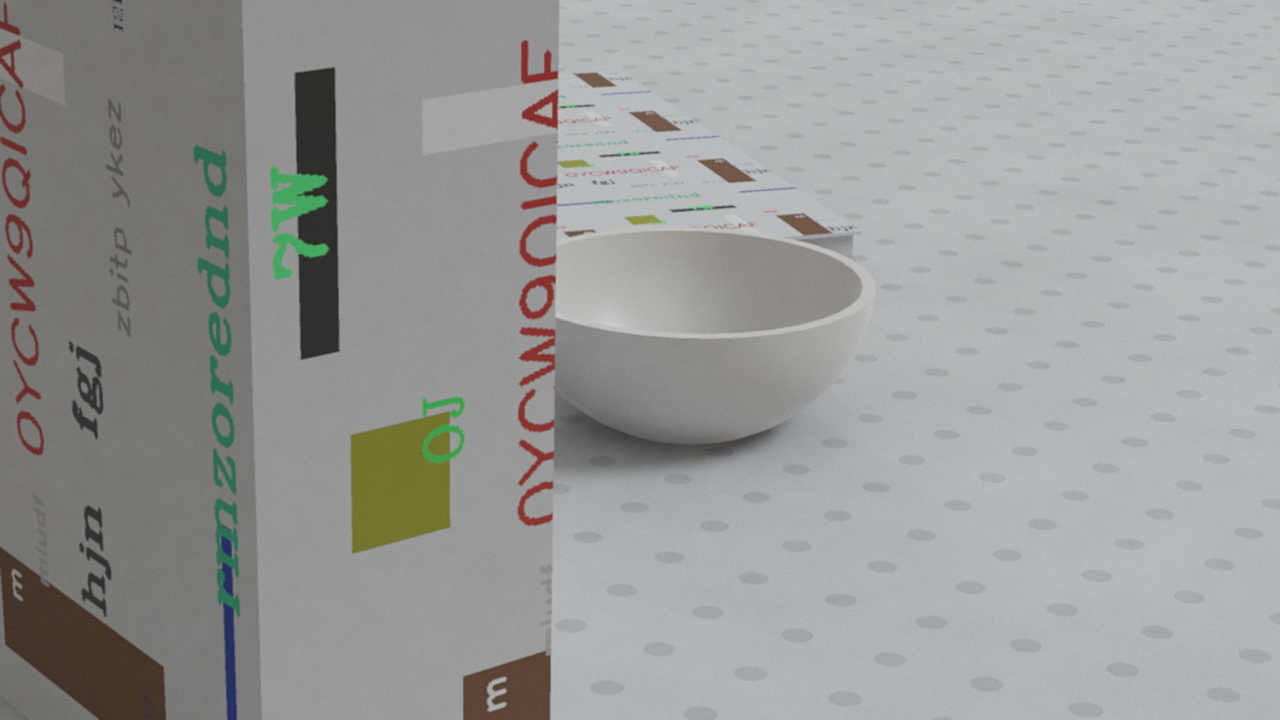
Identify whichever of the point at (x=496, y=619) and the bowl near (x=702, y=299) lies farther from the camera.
The bowl near (x=702, y=299).

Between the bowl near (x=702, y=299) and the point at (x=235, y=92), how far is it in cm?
29.4 centimeters.

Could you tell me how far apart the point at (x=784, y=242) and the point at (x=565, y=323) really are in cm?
8.3 centimeters.

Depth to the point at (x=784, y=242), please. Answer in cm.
63.6 centimeters.

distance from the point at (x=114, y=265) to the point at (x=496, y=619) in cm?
8.2 centimeters.

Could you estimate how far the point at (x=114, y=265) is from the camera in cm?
39.9 centimeters.

